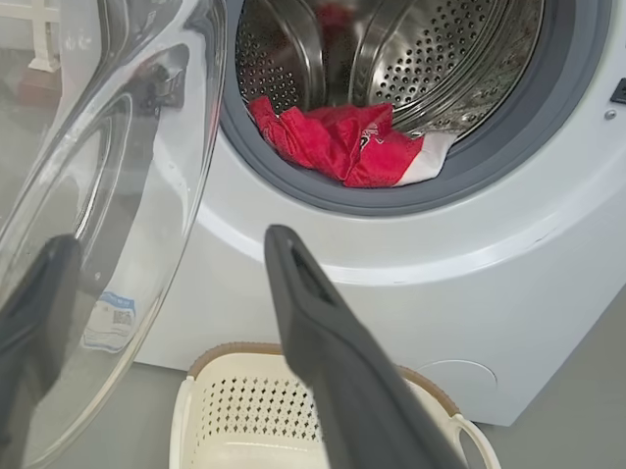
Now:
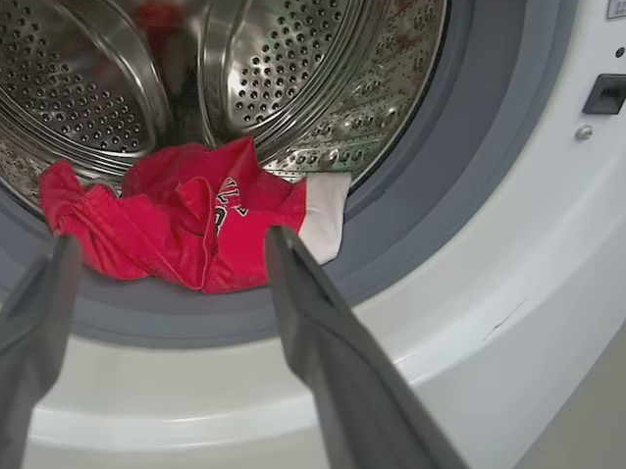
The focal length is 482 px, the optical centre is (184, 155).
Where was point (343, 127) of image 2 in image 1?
[461, 120]
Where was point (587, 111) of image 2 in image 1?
[613, 100]
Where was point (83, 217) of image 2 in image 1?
[283, 123]
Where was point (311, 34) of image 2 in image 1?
[448, 47]
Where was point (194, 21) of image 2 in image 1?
[359, 24]
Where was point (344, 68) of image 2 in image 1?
[471, 77]
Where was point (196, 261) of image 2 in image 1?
[344, 165]
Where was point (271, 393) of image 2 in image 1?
[376, 258]
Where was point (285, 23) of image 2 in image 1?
[428, 35]
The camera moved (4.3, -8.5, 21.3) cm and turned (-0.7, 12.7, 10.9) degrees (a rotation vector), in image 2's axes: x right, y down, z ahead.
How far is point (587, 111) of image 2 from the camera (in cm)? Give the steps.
Same point in image 1: (613, 100)
Lens distortion: too large to triangulate
Estimated depth ≈ 23.3 cm
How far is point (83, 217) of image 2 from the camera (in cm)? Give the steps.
Same point in image 1: (283, 123)
Lens distortion: small
Corrected for the turn = (283, 123) rotated by (0.7, -12.7, -10.9) degrees = (167, 110)
Shift in y = 110 − 217 = -107 px
Pixels from centre = 110 − 155 = -45 px
Depth = (focal length × move down − pixels from centre × move ahead) ÷ shift = (482 × (-8.5) − (-45) × 21.3) ÷ (-107) = (-4097 − (-958.5)) ÷ (-107) = -3138.5 ÷ (-107) = 29.3 cm
